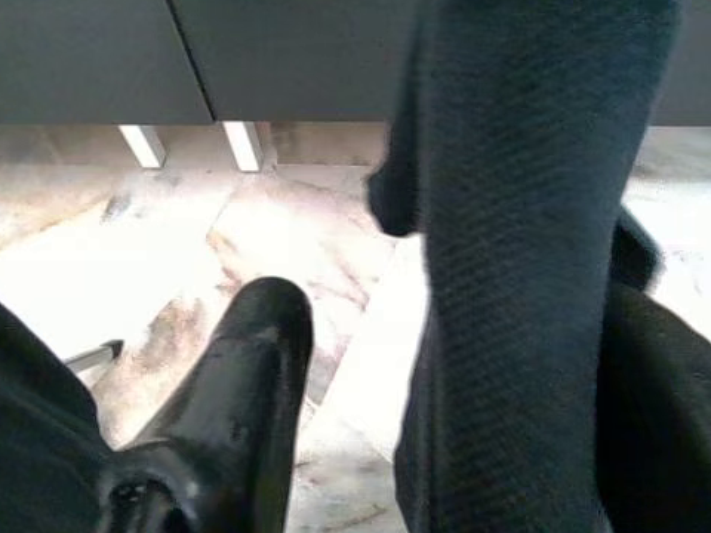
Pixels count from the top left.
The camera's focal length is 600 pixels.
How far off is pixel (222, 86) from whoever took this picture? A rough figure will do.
roughly 792mm
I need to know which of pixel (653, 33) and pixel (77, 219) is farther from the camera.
pixel (77, 219)
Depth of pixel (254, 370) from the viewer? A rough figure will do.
roughly 70mm
